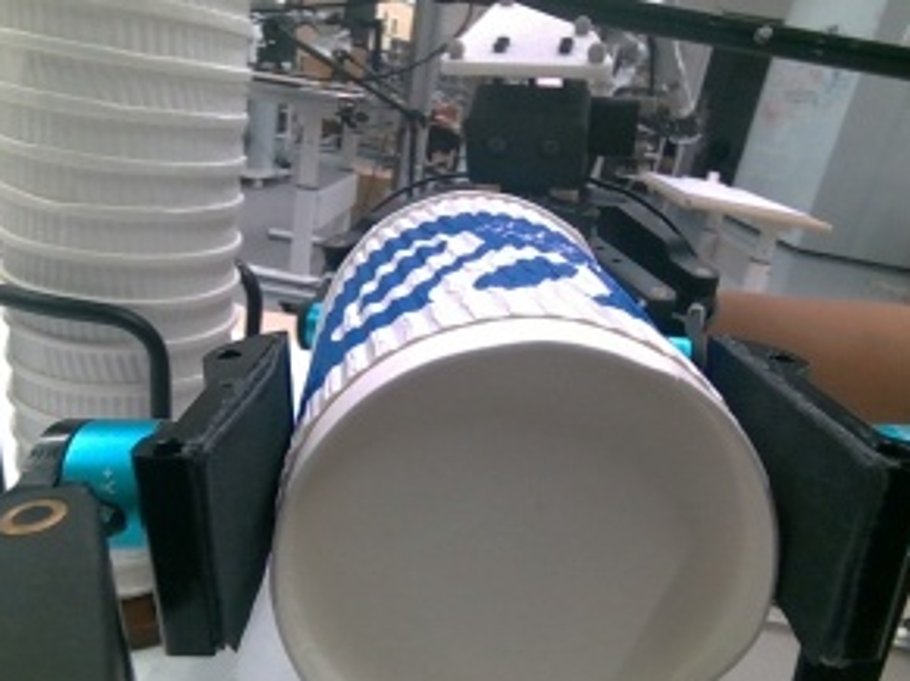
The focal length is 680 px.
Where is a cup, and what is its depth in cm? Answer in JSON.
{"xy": [523, 529], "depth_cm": 7.8}
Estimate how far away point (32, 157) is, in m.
0.20
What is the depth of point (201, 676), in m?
0.24
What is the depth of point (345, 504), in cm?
7.6
